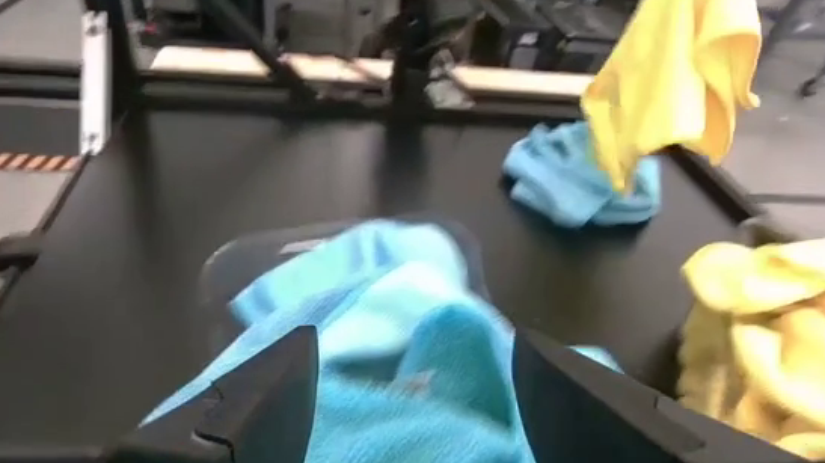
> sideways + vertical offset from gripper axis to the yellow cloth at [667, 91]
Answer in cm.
right by 23.5 / up by 4.7
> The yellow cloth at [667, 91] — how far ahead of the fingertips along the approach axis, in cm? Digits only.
33.5
